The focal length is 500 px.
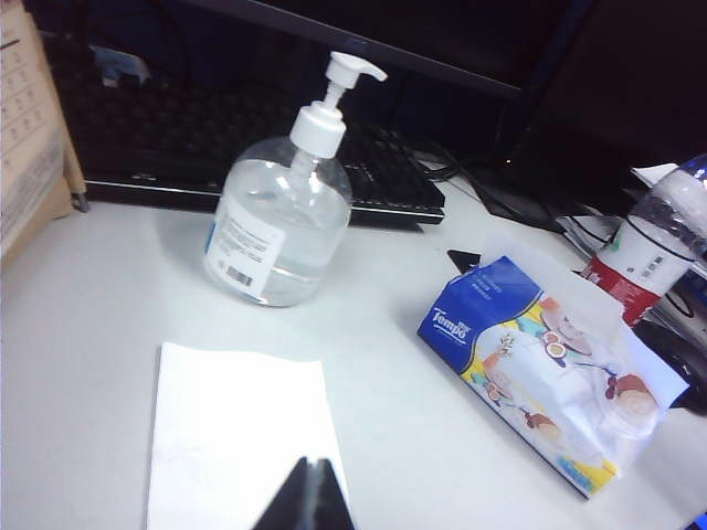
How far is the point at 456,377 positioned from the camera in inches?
14.50

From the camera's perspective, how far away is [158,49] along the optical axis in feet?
1.731

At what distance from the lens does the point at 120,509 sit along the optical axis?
209 millimetres

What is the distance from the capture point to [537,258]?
0.345 meters

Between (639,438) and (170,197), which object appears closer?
(639,438)

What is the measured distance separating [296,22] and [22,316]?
0.305 m

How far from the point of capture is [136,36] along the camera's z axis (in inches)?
20.19

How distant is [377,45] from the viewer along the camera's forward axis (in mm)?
482

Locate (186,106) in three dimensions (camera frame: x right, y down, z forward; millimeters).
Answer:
(-153, -138, 435)

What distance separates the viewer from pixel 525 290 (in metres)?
0.350

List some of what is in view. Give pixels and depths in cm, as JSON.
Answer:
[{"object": "bottle", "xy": [277, 226], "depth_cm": 30.3}, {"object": "keyboard", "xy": [222, 133], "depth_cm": 43.0}, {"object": "tissue", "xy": [238, 432], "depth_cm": 25.9}]

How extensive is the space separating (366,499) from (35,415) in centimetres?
16.0

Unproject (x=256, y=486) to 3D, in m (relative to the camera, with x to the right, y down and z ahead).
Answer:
(-0.051, 0.105, 0.241)

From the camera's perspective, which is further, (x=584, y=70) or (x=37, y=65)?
(x=584, y=70)

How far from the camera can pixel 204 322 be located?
30.9 cm

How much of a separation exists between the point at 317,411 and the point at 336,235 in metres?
0.113

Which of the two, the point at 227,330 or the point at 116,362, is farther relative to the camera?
the point at 227,330

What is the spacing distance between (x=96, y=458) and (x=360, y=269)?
0.253 meters
